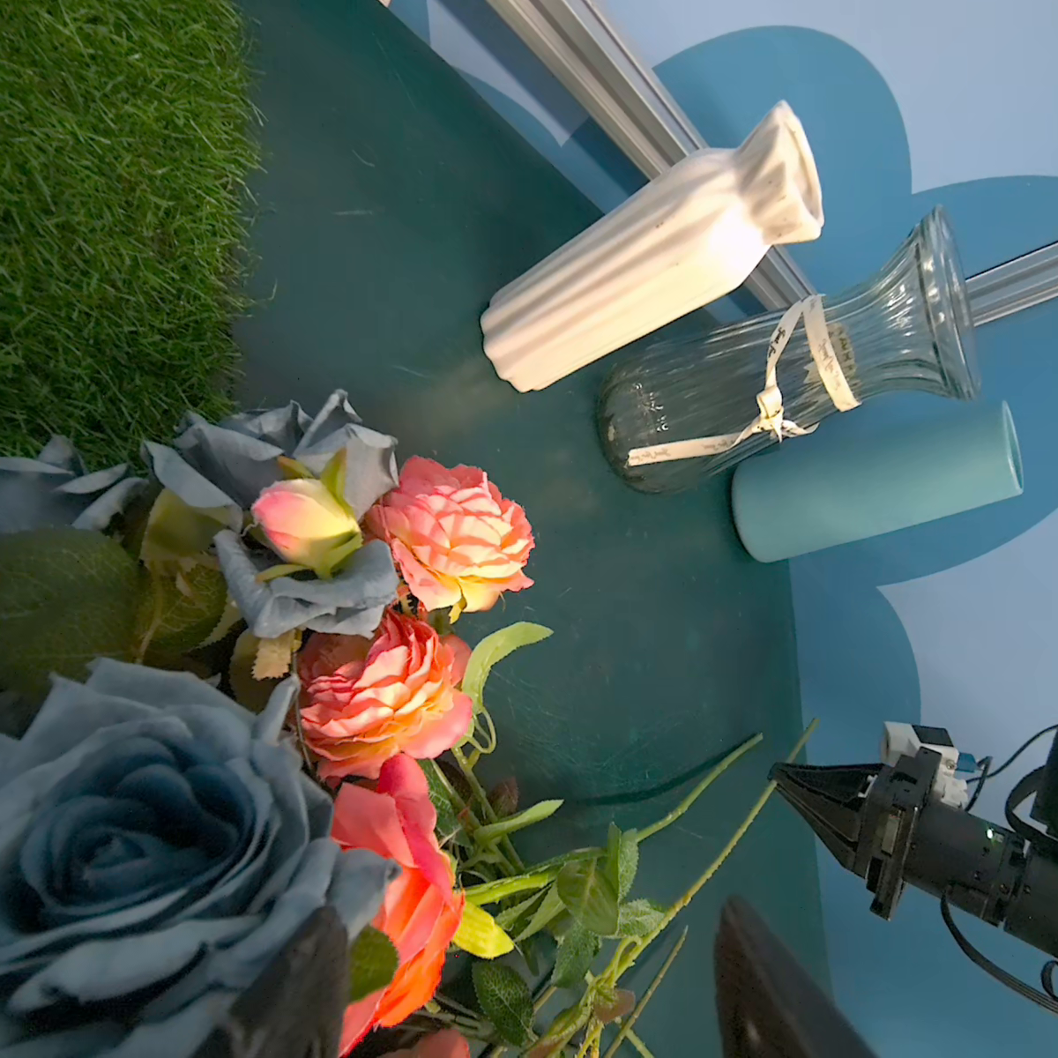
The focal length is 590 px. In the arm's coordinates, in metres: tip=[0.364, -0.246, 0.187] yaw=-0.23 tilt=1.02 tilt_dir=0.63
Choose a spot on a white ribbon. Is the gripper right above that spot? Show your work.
White ribbon: pixel (770, 420)
Going straight down, the gripper lands at: (186, 814)
Offset right in the picture ~ 0.256 m
Offset up in the picture ~ 0.191 m
Picture right, in the arm's axes = (cos(yaw), sin(yaw)) = (cos(-0.23), sin(-0.23)) = (0.974, -0.228)
Picture up, in the arm's axes = (-sin(yaw), cos(yaw)) = (0.228, 0.974)
Move = offset right * picture right + offset up * picture up = 0.256 * (0.974, -0.228) + 0.191 * (0.228, 0.974) = (0.293, 0.128) m
New position = tip + move = (0.364, -0.246) + (0.293, 0.128) = (0.657, -0.118) m
Length of the move = sqrt(0.293**2 + 0.128**2) = 0.320 m
Lined up (within 0.02 m)? 0.320 >= 0.02, so no
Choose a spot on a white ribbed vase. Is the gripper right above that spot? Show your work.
White ribbed vase: pixel (681, 240)
Going straight down, the gripper lands at: (186, 814)
Offset right in the picture ~ 0.133 m
Offset up in the picture ~ 0.222 m
Picture right, in the arm's axes = (cos(yaw), sin(yaw)) = (cos(-0.23), sin(-0.23)) = (0.974, -0.228)
Picture up, in the arm's axes = (-sin(yaw), cos(yaw)) = (0.228, 0.974)
Move = offset right * picture right + offset up * picture up = 0.133 * (0.974, -0.228) + 0.222 * (0.228, 0.974) = (0.180, 0.186) m
New position = tip + move = (0.364, -0.246) + (0.180, 0.186) = (0.544, -0.060) m
Length of the move = sqrt(0.180**2 + 0.186**2) = 0.259 m
Lined up (within 0.02 m)? 0.259 >= 0.02, so no
